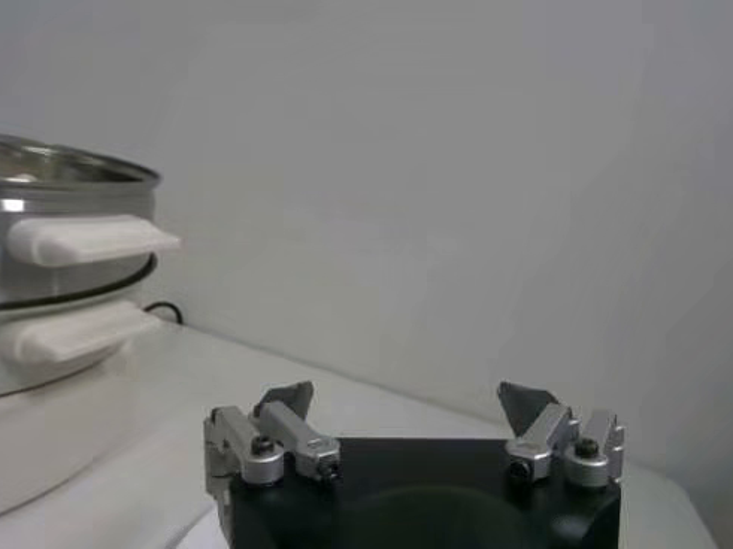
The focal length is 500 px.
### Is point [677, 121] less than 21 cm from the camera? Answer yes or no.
no

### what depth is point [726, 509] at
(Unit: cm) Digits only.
51.4

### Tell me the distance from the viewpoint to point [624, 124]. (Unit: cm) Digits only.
47.5

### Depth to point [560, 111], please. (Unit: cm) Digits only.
49.1

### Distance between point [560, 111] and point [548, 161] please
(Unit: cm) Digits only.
5.1

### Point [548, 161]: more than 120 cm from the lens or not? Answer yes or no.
no

